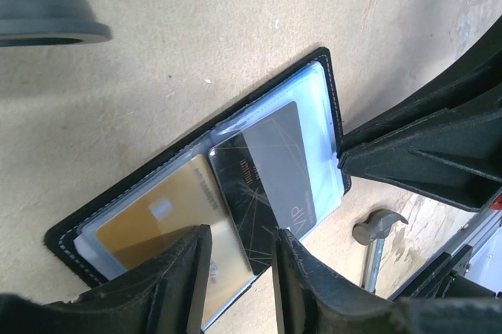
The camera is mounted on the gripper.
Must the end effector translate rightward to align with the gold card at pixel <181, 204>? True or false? False
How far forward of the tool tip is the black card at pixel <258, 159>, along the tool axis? That'd be 1.2 in.
